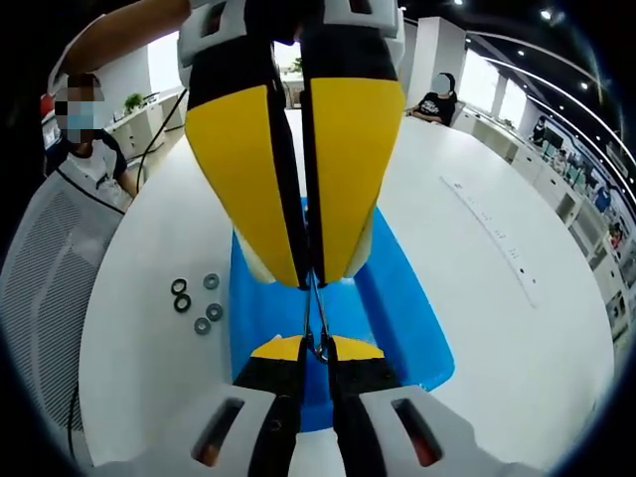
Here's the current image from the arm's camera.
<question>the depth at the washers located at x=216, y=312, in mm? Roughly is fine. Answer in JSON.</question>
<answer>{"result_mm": 157}</answer>
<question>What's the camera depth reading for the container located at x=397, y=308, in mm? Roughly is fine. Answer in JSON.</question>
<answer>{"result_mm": 145}</answer>
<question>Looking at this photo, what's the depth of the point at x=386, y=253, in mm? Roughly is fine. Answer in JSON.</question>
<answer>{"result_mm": 161}</answer>
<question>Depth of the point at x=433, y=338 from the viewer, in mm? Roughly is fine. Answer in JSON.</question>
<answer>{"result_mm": 105}</answer>
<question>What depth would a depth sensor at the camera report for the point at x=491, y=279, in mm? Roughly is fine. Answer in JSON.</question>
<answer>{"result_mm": 192}</answer>
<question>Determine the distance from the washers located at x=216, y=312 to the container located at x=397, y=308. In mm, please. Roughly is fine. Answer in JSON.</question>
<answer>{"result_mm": 148}</answer>
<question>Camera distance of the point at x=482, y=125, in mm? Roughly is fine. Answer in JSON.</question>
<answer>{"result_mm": 1848}</answer>
